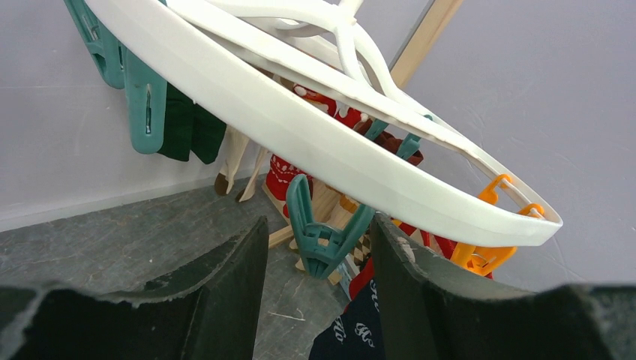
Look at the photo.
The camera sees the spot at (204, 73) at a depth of 3.5 inches.
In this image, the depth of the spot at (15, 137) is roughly 16.7 inches.
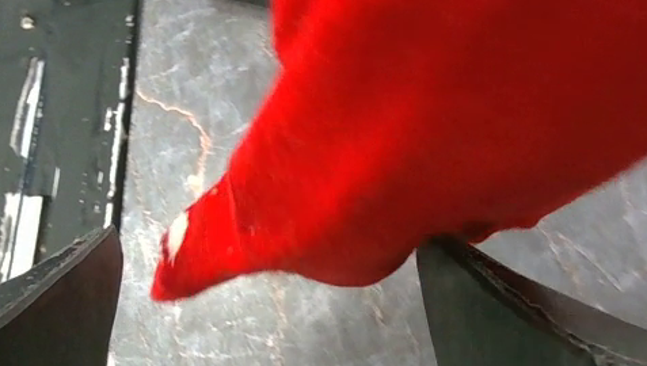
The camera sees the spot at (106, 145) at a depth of 13.6 inches.
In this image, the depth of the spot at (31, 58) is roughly 14.7 inches.
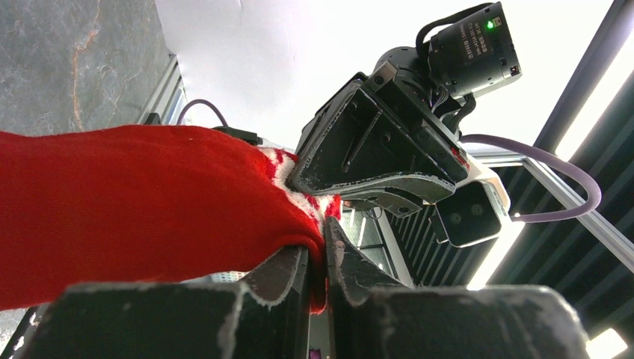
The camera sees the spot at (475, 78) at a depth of 9.2 inches.
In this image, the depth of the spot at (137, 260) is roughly 4.8 inches.
